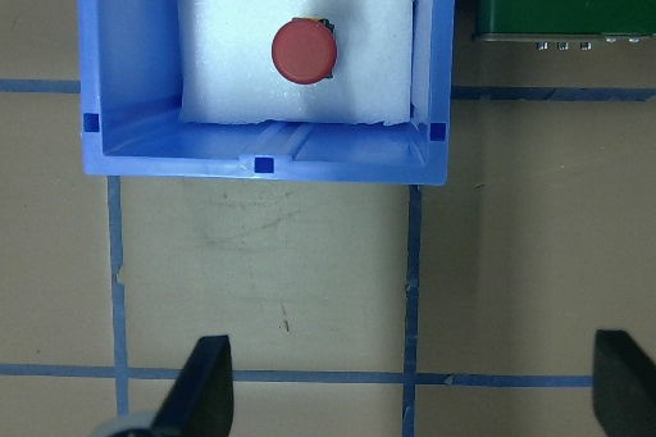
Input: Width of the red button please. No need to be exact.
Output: The red button: about 4 centimetres.
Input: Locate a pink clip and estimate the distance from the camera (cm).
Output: The camera can't see the pink clip from here.
